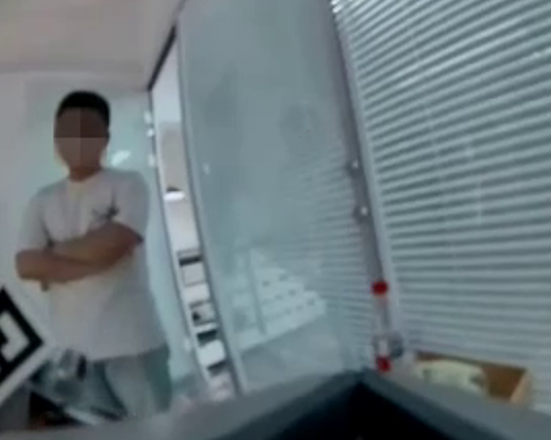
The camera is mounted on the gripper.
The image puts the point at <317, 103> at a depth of 0.717 metres.
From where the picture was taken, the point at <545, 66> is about 0.299 metres away.
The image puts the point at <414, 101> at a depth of 0.499 metres.
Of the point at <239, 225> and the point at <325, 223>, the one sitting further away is the point at <239, 225>.
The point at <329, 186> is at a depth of 0.715 metres.
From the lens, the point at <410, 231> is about 0.542 metres away.
